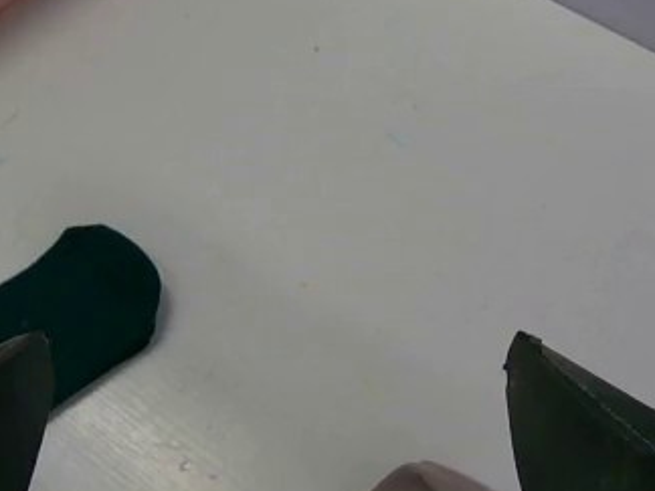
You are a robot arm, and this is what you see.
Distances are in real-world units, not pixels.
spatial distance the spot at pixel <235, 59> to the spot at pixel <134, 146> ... 10 cm
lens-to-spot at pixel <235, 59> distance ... 54 cm
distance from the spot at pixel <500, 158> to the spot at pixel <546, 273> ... 8 cm
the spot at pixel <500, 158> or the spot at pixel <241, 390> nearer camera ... the spot at pixel <241, 390>
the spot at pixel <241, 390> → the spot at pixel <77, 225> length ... 14 cm
